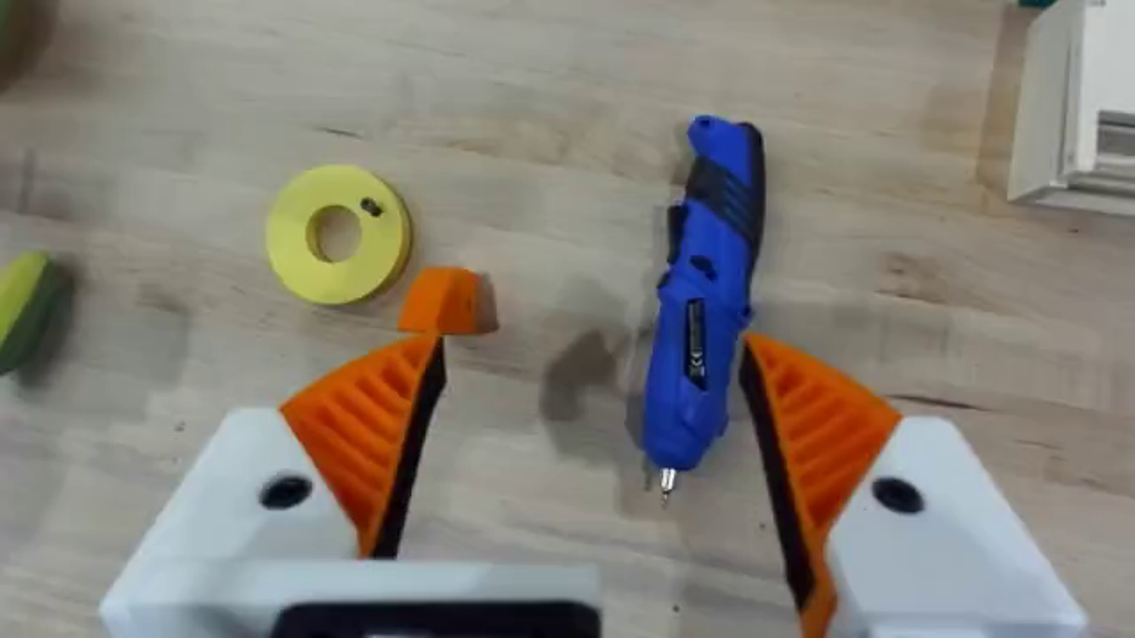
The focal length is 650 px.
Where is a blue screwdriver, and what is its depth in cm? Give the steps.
Pixel: (715, 222)
Endpoints: (684, 471), (727, 120)
Size in the image = √((727 − 684)² + (471 − 120)²) = 354 px
True size ≈ 20.0 cm
Distance = focal length × true size / size in the image = 650 × 20.0 / 354 = 36.7 cm
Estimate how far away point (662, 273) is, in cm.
40.3
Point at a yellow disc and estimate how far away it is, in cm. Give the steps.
Pixel: (328, 282)
Endpoints: (266, 234), (410, 234)
Size in the image = 410 − 266 = 144 px
True size ≈ 9.3 cm
Distance = focal length × true size / size in the image = 650 × 9.3 / 144 = 42.0 cm
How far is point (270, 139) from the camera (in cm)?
43.2
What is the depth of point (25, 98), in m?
0.45
